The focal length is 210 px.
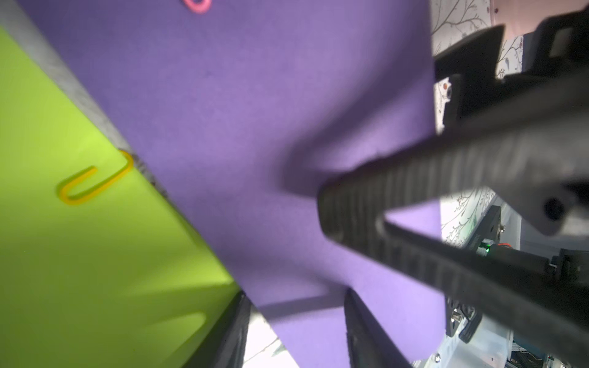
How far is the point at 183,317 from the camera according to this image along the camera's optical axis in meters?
0.083

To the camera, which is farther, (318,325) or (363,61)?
(318,325)

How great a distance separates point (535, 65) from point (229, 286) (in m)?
0.168

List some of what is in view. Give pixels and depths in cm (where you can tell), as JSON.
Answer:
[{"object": "pink paperclip", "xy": [198, 4]}, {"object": "lime green document", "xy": [79, 254], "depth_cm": 6.4}, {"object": "yellow-orange paperclip", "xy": [98, 188], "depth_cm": 6.4}]

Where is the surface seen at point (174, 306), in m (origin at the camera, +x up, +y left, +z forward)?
(-0.045, 0.047, 0.081)

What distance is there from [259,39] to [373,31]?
0.028 meters

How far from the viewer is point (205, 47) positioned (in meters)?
0.051

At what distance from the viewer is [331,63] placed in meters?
0.053

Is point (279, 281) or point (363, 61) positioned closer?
point (363, 61)

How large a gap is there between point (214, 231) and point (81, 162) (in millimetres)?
44

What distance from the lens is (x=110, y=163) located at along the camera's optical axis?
65 mm

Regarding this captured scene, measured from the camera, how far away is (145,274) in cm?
7.4

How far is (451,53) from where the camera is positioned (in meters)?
0.104

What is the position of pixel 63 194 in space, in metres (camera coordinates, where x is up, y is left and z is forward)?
(-0.003, 0.067, 0.060)

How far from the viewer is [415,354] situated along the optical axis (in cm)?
14.1

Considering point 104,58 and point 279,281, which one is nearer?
point 104,58

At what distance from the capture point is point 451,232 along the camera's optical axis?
0.789ft

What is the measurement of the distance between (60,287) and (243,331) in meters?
0.063
